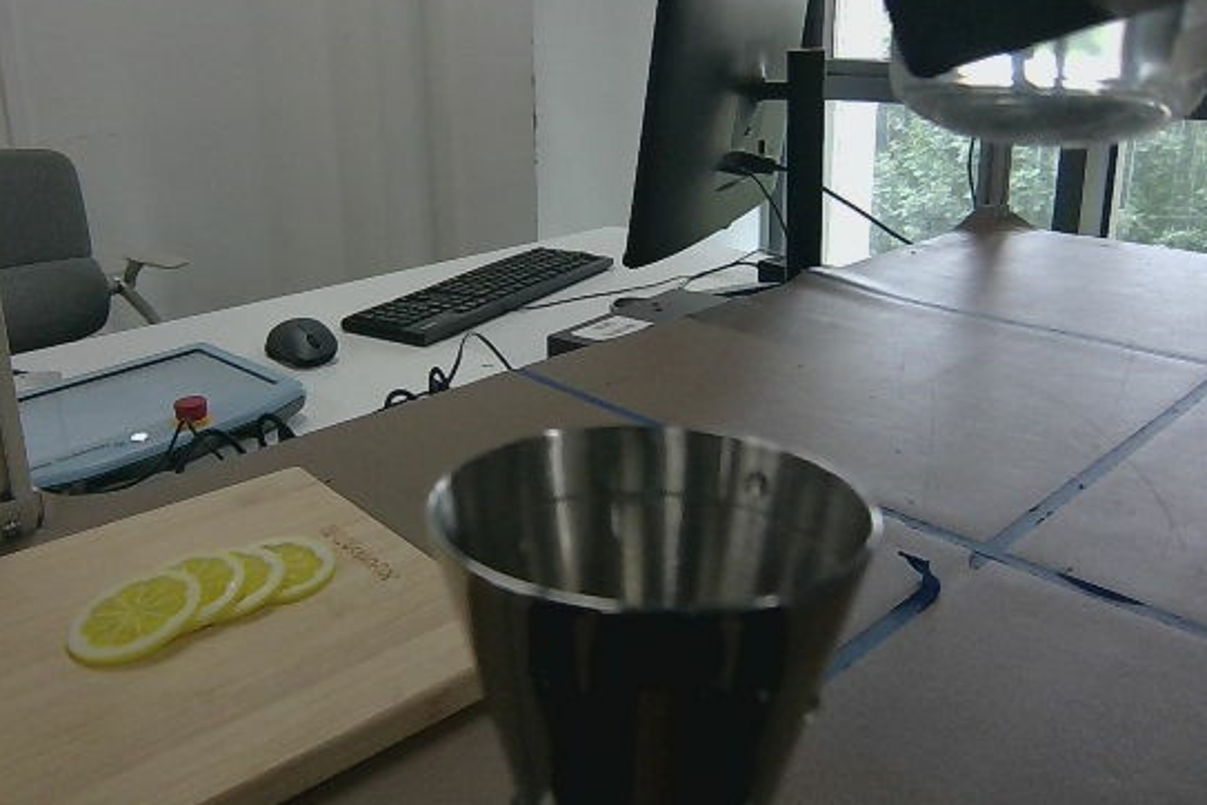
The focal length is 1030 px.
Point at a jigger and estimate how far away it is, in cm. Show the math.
Pixel: (634, 617)
Edges: (467, 627), (839, 627)
Size in pixels = 839 - 467 = 372 px
Physical size ≈ 4.8 cm
Depth = focal length * physical size / size in pixels = 1030 * 4.8 / 372 = 13.3 cm
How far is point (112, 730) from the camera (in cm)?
40.0
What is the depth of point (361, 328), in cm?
128.2
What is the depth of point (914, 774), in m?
0.393
